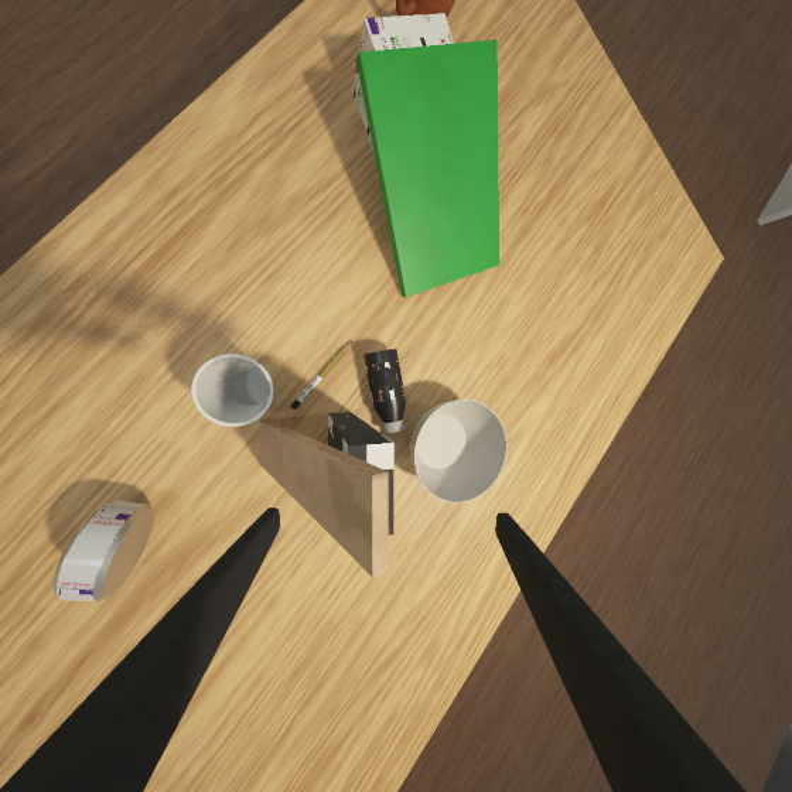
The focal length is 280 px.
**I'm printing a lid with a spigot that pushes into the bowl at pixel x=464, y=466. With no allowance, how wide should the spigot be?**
~13 cm

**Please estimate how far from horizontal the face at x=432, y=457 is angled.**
~1 deg

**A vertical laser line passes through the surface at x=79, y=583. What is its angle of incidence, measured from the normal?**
~9 deg

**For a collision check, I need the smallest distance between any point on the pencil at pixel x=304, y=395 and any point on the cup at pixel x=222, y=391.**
~3 cm

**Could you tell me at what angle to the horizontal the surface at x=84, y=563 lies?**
~14 deg

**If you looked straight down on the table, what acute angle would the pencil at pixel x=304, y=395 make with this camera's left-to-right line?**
~49 deg

